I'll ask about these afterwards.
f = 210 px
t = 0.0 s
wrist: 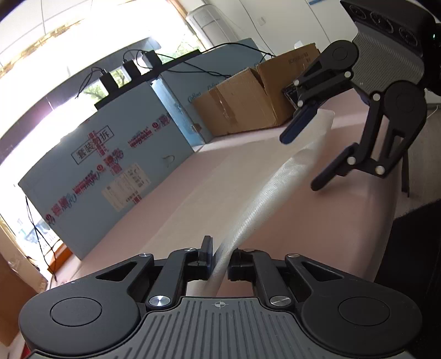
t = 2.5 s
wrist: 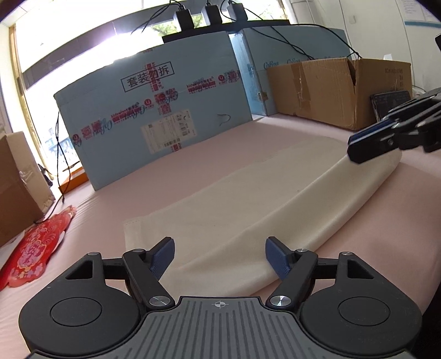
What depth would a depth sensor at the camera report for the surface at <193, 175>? 34.7cm
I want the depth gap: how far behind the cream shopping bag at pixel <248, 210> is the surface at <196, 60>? 21.7cm
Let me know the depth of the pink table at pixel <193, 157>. 42.4cm
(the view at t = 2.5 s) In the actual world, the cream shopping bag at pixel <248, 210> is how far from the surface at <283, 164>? 10.7cm
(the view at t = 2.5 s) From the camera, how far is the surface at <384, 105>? 26.4cm
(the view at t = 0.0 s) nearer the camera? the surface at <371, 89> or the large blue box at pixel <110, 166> The surface at <371, 89>
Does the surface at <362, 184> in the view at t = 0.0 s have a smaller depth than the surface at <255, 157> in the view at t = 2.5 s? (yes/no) Yes
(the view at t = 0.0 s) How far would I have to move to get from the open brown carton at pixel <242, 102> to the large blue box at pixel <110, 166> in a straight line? 37.1cm
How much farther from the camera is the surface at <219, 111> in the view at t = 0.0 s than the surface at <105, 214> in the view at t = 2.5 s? 20.7cm
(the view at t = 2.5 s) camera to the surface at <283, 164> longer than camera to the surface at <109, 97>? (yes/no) No
